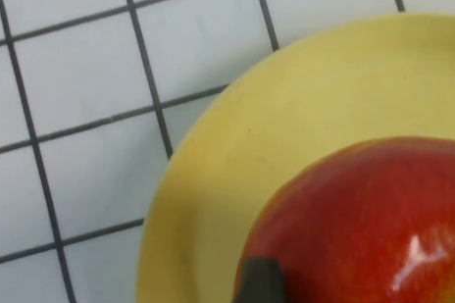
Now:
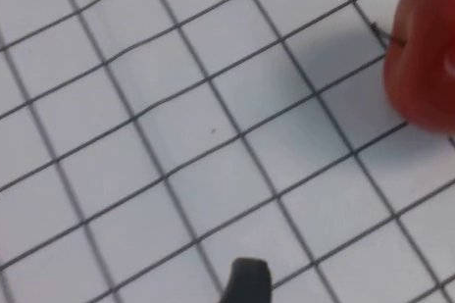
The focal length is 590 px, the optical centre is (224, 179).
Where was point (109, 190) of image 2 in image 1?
out of view
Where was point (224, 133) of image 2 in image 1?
out of view
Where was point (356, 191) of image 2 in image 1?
out of view
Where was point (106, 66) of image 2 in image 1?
out of view
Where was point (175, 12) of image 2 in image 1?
out of view
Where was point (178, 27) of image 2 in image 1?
out of view
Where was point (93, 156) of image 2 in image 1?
out of view
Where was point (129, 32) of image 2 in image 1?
out of view
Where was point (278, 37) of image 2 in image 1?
out of view
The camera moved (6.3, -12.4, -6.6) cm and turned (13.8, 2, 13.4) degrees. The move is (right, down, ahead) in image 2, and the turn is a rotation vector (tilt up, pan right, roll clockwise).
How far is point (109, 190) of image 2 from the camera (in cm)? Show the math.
Same point in image 1: out of view, so can't triangulate
Depth ≈ 33.8 cm
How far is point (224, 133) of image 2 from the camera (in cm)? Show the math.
Same point in image 1: out of view, so can't triangulate
Depth ≈ 34.2 cm
